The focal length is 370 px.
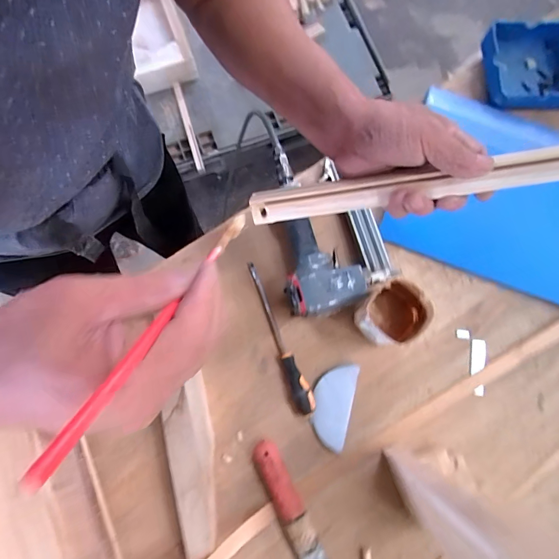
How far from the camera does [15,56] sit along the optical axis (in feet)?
0.767

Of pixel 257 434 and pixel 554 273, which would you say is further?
pixel 554 273

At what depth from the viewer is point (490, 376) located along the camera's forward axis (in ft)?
1.753

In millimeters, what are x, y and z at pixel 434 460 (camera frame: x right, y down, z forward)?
(211, 247, 500)

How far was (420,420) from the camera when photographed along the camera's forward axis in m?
0.520

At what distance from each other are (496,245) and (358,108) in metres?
0.541

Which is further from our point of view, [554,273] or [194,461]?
[554,273]

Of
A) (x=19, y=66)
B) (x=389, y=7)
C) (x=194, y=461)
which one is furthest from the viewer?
(x=389, y=7)

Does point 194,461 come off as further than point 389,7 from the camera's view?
No

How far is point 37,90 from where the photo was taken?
0.876 ft

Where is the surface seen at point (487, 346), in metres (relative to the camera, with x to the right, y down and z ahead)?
(0.308, 0.099, 0.542)

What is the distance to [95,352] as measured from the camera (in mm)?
167

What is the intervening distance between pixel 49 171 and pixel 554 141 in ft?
2.160

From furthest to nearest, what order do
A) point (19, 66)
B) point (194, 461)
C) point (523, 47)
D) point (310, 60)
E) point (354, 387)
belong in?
point (523, 47), point (354, 387), point (194, 461), point (310, 60), point (19, 66)

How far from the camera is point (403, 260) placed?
0.566 meters

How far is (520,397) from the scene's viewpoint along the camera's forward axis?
53.1 cm

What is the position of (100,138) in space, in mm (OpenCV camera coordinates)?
(-179, -141, 367)

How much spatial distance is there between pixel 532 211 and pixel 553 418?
0.362 meters

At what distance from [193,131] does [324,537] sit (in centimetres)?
123.6

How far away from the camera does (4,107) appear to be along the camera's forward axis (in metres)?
0.253

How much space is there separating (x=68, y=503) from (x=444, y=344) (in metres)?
0.528

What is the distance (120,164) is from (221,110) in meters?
0.994

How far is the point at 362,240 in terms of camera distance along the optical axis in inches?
21.47
